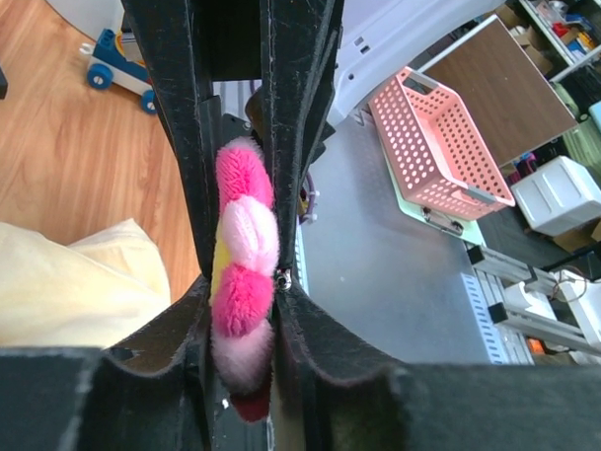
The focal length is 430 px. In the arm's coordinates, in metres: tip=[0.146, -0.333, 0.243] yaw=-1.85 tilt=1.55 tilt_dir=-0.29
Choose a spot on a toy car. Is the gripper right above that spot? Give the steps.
Toy car: pixel (120, 71)
Going straight down, the gripper lands at: (91, 410)
Offset right in the image ≈ -0.053 m, after correcting for the viewing angle (in raw pixels, the point is right of the landing spot)
Offset up in the image ≈ 0.347 m
Image right, in the arm's axes = (cos(yaw), sin(yaw)) = (cos(-1.85), sin(-1.85)) = (-0.276, -0.961)
Image up, in the arm's axes = (-sin(yaw), cos(yaw)) = (0.961, -0.276)
Move = offset right × image right + offset up × image up = -0.053 × (-0.276, -0.961) + 0.347 × (0.961, -0.276) = (0.348, -0.045) m
New position = tip + move = (0.146, -0.333) + (0.348, -0.045) = (0.494, -0.378) m
Distance to move = √(0.348² + (-0.045)²) = 0.351 m
Lined up (within 0.02 m)? 0.351 ≥ 0.02, so no
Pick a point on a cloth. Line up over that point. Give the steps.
Cloth: pixel (25, 292)
Going straight down, the gripper lands at: (91, 410)
Offset right in the image ≈ -0.068 m
Offset up in the image ≈ 0.049 m
Image right, in the arm's axes = (cos(yaw), sin(yaw)) = (cos(-1.85), sin(-1.85)) = (-0.276, -0.961)
Image up, in the arm's axes = (-sin(yaw), cos(yaw)) = (0.961, -0.276)
Move = offset right × image right + offset up × image up = -0.068 × (-0.276, -0.961) + 0.049 × (0.961, -0.276) = (0.066, 0.052) m
New position = tip + move = (0.146, -0.333) + (0.066, 0.052) = (0.212, -0.281) m
Distance to move = √(0.066² + 0.052²) = 0.084 m
Already lined up (within 0.02 m)? 0.084 ≥ 0.02, so no
